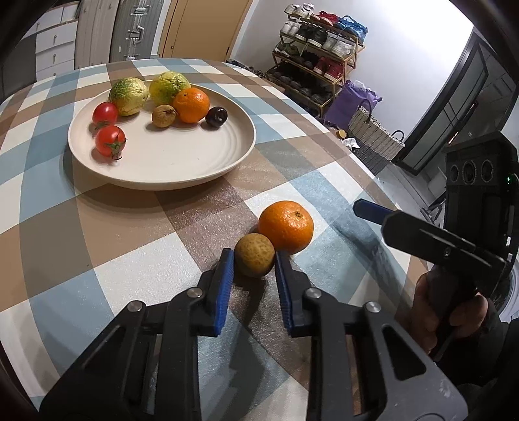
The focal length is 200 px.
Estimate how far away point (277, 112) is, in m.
0.34
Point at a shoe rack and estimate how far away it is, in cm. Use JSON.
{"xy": [320, 54], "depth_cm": 120.9}
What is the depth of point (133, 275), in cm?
10.2
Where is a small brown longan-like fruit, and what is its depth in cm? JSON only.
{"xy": [254, 254], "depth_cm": 11.7}
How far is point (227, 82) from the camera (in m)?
0.36
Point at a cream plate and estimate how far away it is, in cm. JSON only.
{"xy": [162, 168], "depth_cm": 15.9}
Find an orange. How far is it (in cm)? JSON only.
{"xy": [285, 226], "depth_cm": 13.1}
